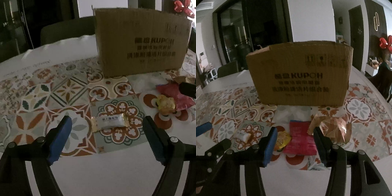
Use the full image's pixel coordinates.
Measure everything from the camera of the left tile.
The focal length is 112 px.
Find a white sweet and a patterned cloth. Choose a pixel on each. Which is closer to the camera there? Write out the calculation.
White sweet: at (110, 121), depth ~ 16.7 cm
Patterned cloth: at (35, 99), depth ~ 22.6 cm
Comparison: 16.7 < 22.6
Answer: white sweet
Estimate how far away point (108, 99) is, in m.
0.213
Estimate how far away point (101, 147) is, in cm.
14.5
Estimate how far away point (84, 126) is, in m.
0.173
